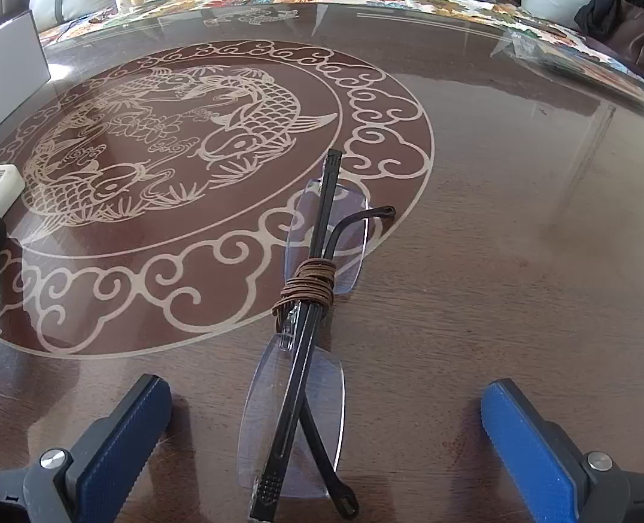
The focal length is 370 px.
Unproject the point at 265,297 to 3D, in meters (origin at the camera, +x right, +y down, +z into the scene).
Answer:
(-0.021, 0.013, 0.136)

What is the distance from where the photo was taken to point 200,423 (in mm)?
106

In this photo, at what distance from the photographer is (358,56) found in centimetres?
28.5

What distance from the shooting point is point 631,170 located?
0.662 feet

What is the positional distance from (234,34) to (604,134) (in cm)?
37.6

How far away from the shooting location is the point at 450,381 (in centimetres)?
11.5

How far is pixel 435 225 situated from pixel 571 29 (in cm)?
127.4

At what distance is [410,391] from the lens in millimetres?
113

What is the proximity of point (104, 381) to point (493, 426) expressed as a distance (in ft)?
0.436

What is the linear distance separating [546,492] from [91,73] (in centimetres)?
46.7

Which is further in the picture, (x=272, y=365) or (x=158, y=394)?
(x=272, y=365)

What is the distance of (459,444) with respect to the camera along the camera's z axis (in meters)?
0.101

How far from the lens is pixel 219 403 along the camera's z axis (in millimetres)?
110

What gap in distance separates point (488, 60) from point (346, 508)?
385 mm

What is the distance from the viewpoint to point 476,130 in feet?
0.695

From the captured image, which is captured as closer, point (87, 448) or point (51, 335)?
point (87, 448)

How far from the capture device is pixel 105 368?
0.116m

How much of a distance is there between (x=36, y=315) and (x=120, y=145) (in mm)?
125

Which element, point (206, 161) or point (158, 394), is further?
point (206, 161)

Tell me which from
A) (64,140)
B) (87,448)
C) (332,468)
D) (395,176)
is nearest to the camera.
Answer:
(87,448)

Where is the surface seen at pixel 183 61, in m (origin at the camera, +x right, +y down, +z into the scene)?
(-0.129, -0.187, 0.290)

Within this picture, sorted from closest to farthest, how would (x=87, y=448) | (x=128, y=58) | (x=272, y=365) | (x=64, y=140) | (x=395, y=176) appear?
(x=87, y=448), (x=272, y=365), (x=395, y=176), (x=64, y=140), (x=128, y=58)

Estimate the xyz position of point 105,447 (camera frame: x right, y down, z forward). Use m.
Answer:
(-0.052, 0.044, 0.068)
